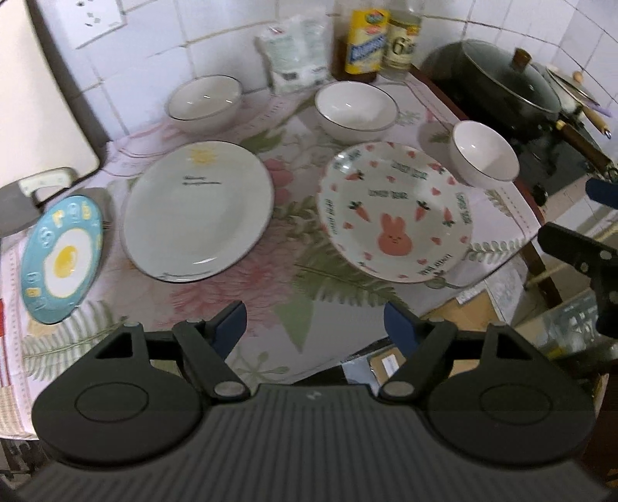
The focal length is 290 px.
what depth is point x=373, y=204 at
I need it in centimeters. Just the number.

38.8

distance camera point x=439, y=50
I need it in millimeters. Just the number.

506

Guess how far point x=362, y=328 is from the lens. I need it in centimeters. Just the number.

32.3

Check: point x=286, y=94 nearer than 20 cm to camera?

no

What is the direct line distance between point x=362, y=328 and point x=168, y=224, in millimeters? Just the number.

270

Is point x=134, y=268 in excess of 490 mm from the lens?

no

